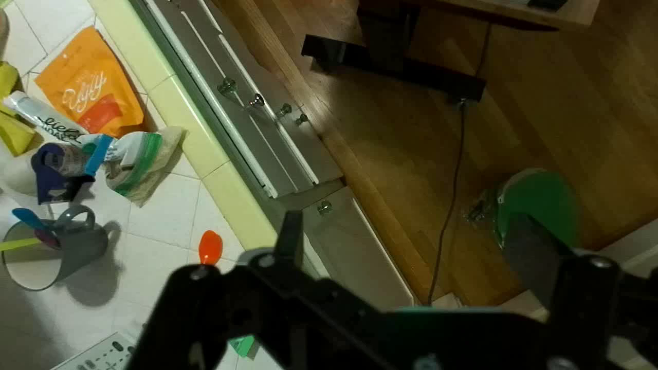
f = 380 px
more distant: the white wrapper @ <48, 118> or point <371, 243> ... point <371, 243>
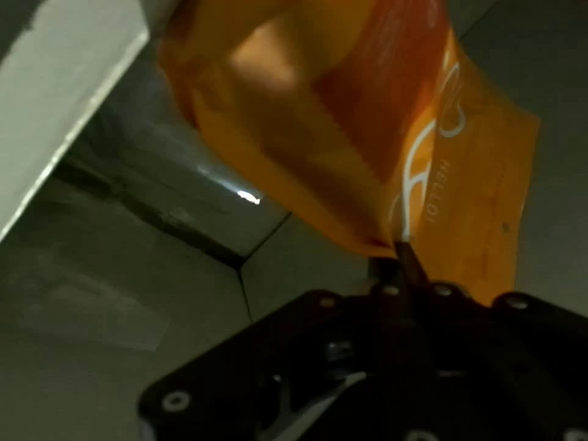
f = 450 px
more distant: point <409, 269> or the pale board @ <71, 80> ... point <409, 269>
